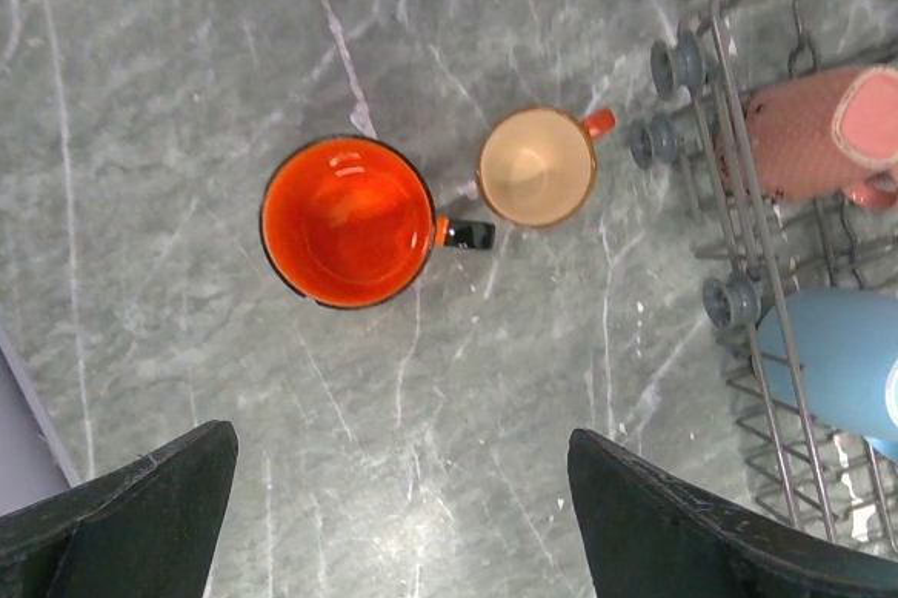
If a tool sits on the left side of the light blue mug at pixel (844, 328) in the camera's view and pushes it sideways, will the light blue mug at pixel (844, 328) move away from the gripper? yes
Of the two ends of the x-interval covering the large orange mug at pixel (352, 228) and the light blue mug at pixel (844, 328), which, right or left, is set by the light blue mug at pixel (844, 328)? right
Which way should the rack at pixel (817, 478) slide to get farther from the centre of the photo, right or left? right
